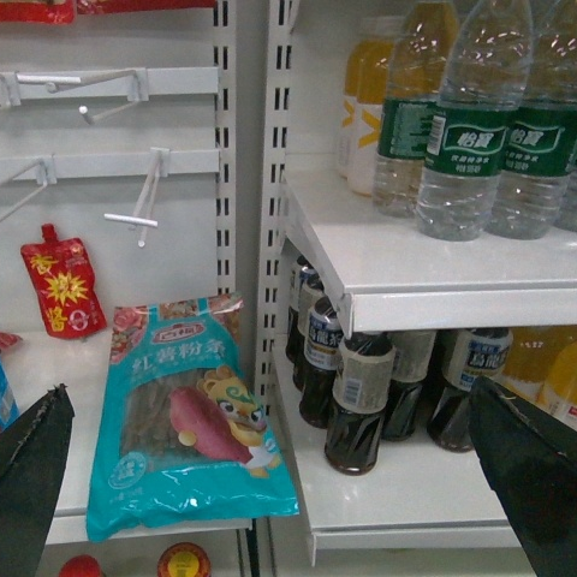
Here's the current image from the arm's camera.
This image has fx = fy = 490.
Query: Need the vertical delta between the gripper's pointing axis and the snack bag at (184, 427) in gripper coordinates.
Result: 31.2 cm down
Query: Relative to the hand, does the snack bag at (184, 427) fall on the left or right?
Result: Left
Query: How far ahead along the tool axis is the snack bag at (184, 427) from the TCP?
Result: About 30.5 cm
